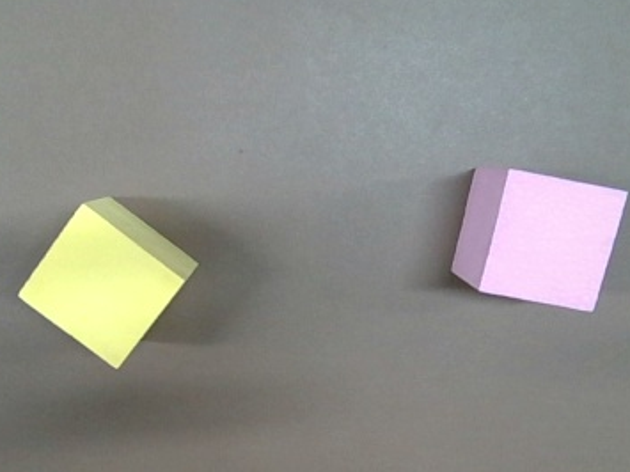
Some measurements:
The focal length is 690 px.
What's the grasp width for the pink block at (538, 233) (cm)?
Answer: 7.3cm
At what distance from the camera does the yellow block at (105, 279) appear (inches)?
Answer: 13.5in
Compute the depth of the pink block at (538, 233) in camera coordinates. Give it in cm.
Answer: 32.9cm
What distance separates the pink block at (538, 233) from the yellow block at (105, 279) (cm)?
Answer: 21.3cm
